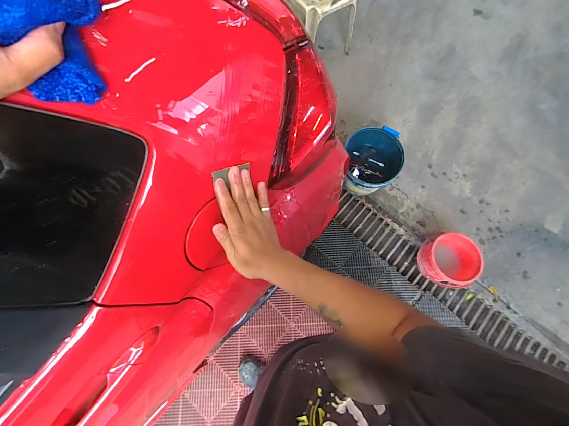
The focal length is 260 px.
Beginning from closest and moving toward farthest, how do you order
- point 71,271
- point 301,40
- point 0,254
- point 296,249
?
point 0,254 < point 71,271 < point 301,40 < point 296,249

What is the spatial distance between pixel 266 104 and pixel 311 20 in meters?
1.47

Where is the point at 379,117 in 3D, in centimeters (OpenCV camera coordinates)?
(62.9, -62.9, 169.5)

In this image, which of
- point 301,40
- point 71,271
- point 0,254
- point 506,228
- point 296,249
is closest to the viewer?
point 0,254

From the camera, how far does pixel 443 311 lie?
55.13 inches

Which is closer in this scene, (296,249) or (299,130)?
(299,130)

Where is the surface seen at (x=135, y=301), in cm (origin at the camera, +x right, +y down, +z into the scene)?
(-22.5, 13.4, 38.8)

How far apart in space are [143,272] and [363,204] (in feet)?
4.49

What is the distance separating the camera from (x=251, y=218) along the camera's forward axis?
0.43m

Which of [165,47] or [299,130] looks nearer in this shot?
[165,47]

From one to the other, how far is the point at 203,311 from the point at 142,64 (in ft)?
1.41

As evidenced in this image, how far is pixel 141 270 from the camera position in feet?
1.24

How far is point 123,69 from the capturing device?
0.28 metres

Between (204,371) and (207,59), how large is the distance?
1.47m

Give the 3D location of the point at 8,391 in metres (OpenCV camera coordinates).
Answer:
(-0.359, 0.232, 0.333)

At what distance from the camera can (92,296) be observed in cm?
34.9

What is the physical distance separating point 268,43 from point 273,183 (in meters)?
0.23

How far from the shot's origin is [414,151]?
1.62 metres

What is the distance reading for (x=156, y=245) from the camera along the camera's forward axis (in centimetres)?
38.0

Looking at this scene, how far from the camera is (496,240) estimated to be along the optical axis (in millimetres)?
1495

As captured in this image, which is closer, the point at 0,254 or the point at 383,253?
the point at 0,254

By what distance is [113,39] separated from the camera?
25.7cm

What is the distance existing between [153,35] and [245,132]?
0.17 m
